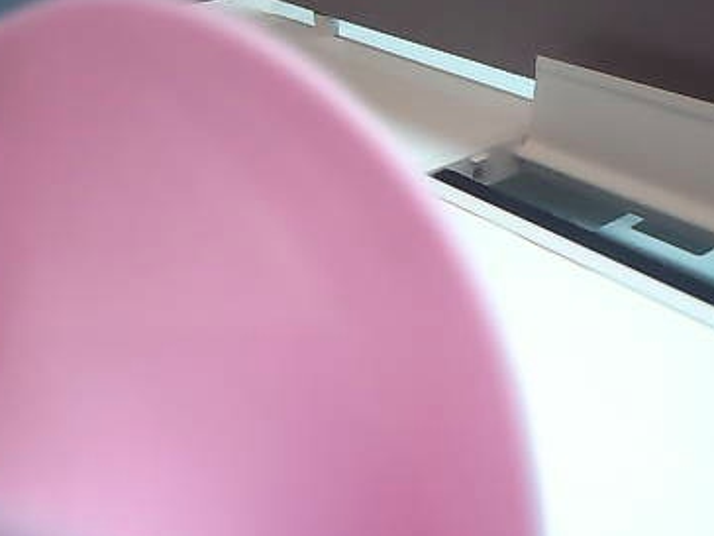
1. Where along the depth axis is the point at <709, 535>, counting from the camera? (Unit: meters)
0.296 m
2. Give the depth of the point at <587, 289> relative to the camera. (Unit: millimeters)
442 mm
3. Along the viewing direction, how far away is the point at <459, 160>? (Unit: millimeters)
594 mm
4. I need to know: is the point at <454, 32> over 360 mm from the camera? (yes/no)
Yes
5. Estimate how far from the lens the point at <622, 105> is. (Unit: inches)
21.1 in
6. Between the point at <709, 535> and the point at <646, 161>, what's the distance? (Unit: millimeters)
288 mm
